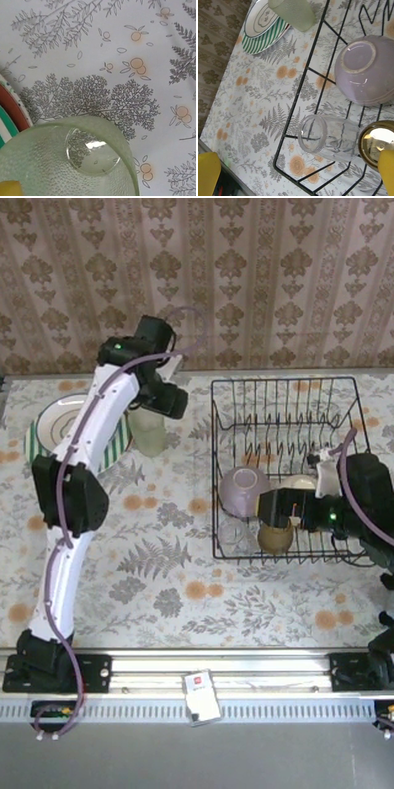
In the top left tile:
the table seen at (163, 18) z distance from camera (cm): 22.6
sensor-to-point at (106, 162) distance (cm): 23.9
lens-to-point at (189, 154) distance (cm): 22.8
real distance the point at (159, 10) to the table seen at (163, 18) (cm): 0.7
